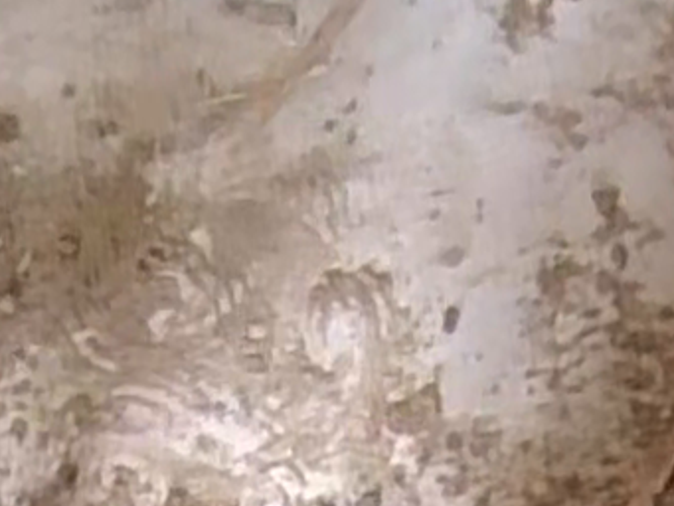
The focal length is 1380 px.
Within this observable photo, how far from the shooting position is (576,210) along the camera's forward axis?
50.58 inches

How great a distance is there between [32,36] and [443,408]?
536mm

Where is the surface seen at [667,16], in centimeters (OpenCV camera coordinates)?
(31.4, -22.5, 132.7)

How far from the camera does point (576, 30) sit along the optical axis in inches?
52.31

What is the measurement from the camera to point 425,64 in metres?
1.34

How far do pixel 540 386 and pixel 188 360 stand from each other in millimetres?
315

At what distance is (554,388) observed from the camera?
1.24 metres

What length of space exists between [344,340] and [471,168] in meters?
0.21

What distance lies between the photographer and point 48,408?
122.5cm

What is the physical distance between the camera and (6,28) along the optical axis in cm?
135.0

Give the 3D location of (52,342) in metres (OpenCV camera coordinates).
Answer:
(-0.257, 0.081, 1.240)

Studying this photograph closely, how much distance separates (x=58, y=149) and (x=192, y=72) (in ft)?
0.48

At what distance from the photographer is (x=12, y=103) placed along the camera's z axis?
1.32 metres

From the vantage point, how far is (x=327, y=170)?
1.29 metres

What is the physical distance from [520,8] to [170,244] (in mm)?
407

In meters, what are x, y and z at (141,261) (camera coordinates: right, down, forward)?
(-0.179, 0.008, 1.261)

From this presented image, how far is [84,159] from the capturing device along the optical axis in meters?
1.28

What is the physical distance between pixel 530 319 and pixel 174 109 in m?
0.39
